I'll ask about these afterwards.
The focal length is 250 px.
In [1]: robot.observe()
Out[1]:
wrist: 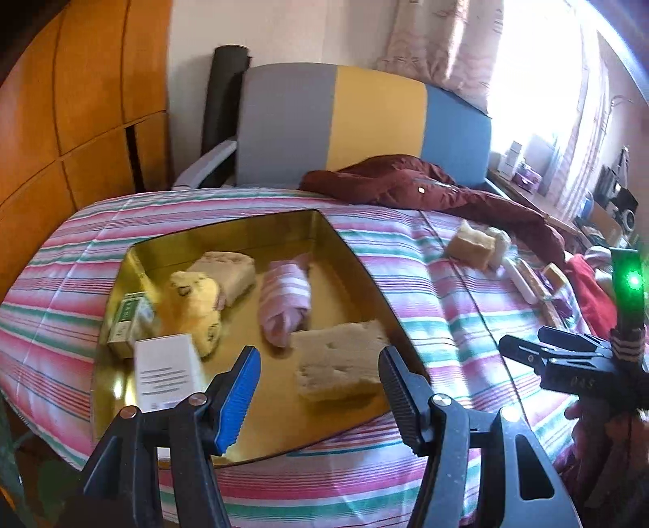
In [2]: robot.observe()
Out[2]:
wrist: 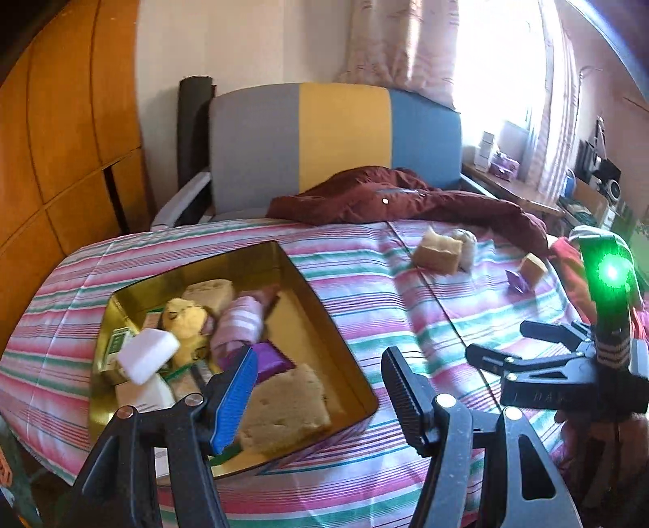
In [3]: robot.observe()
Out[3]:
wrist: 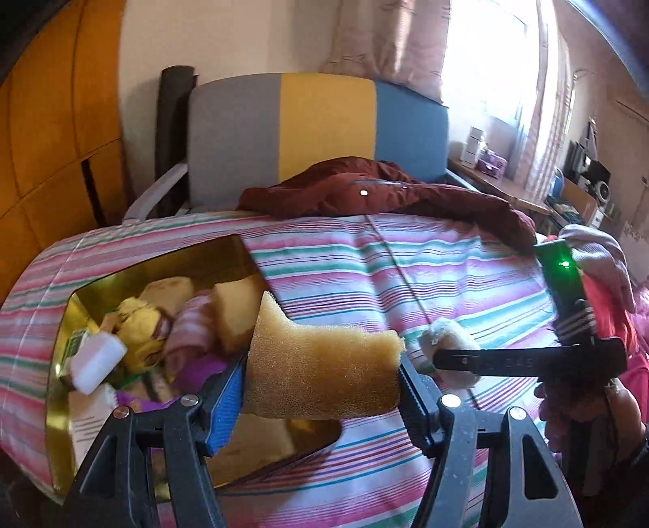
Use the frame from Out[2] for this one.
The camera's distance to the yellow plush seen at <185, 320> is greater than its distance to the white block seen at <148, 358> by 6.4 centimeters.
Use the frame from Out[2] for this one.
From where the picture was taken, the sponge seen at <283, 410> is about 17.9 centimeters away.
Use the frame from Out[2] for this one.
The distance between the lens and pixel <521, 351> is 26.1 centimeters.
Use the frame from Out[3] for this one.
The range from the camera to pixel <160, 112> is 72.9 centimeters.
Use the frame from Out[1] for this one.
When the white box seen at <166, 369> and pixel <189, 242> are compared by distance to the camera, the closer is the white box seen at <166, 369>.
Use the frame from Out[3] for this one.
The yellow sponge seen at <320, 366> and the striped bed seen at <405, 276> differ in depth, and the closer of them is the yellow sponge.
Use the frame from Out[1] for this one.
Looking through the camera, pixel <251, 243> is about 33.8 centimeters away.
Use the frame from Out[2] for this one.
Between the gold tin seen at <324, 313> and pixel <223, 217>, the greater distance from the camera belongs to pixel <223, 217>.
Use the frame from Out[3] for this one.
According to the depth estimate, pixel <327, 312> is 29.0 centimeters from the camera.
